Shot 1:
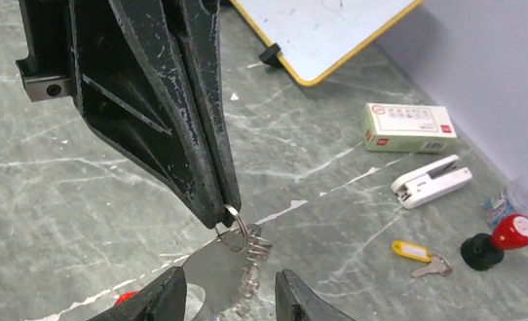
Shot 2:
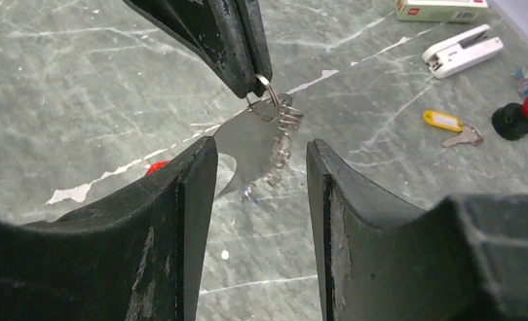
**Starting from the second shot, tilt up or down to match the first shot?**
Up.

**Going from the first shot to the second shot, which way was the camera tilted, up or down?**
Down.

